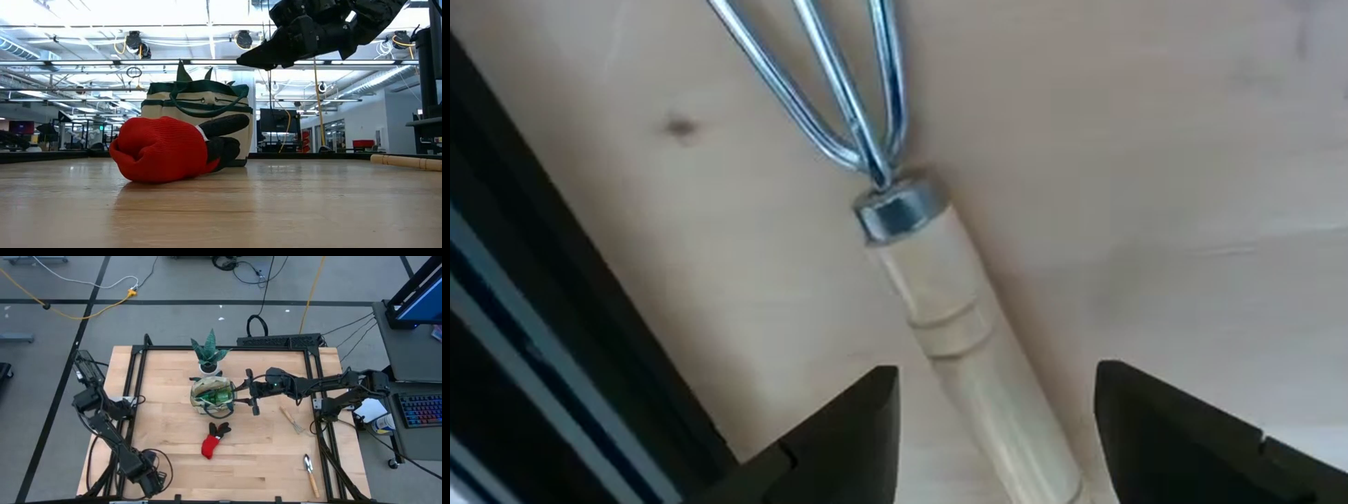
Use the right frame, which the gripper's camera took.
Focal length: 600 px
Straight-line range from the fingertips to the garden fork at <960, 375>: 0.6 cm.
